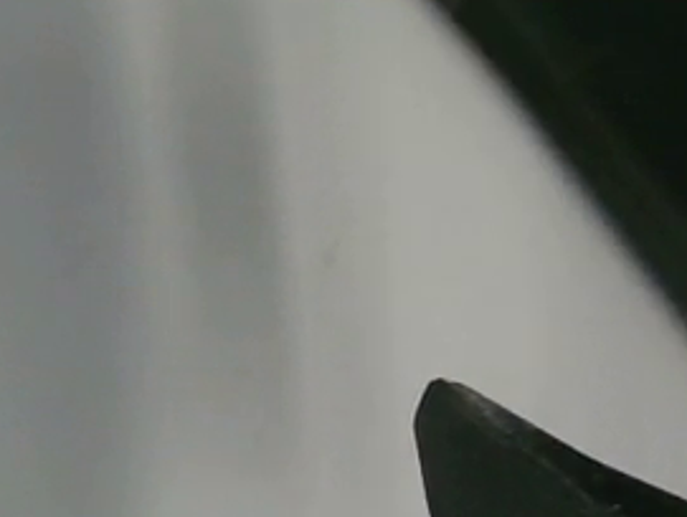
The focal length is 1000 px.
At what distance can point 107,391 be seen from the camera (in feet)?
0.889

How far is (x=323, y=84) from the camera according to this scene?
0.278m

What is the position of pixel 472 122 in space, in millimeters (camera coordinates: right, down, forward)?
(34, -37, 283)

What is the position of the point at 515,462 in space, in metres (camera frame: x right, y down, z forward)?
(0.019, 0.023, 0.115)

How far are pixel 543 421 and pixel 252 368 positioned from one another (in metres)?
0.082

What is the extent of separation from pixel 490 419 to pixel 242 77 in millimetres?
168

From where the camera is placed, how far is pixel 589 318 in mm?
287

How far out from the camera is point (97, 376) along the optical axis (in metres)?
0.270

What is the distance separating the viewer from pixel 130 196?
0.271 meters

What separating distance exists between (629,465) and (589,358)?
0.032 metres

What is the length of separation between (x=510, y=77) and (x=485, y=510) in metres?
0.176

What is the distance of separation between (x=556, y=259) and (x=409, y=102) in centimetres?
5.9

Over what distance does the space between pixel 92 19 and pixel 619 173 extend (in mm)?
148

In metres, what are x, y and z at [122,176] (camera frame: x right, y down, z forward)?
(-0.061, -0.023, 0.271)

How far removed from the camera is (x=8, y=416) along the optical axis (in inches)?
10.53

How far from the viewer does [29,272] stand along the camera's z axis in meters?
0.268

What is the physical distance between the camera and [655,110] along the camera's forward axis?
27.9 cm

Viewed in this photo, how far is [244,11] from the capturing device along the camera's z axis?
10.81 inches
